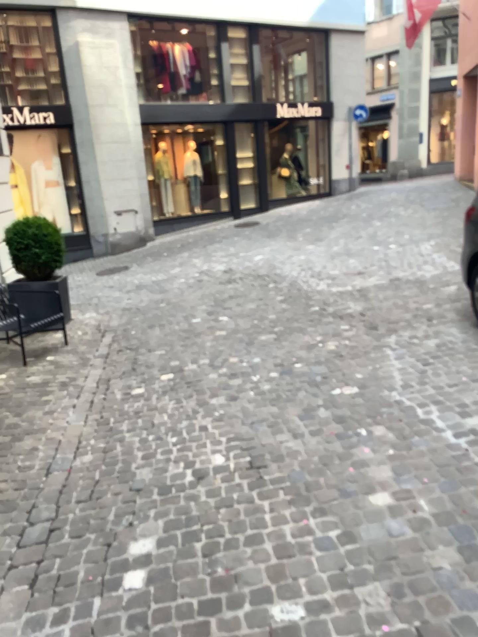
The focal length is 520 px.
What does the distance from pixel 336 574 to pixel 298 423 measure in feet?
4.25

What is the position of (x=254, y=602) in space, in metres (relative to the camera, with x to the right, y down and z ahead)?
(0.06, 1.05, 1.89)

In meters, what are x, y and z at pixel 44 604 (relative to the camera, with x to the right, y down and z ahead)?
(-0.75, 1.14, 2.03)

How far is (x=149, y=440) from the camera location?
10.8 ft

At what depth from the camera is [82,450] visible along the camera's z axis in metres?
3.28

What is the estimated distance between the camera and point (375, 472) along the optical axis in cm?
257

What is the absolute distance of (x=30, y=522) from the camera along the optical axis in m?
2.59

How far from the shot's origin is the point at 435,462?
257 centimetres

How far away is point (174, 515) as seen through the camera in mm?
2480

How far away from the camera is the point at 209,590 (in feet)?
6.49

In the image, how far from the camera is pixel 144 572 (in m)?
2.12

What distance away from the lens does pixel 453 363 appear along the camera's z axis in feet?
12.4

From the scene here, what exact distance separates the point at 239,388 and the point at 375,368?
1039mm

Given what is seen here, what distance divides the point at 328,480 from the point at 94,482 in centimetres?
128

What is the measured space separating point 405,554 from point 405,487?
44 centimetres

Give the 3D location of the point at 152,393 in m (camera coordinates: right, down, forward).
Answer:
(-0.67, 0.64, 4.07)

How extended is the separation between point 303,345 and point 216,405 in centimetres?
128

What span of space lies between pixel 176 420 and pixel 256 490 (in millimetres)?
1062
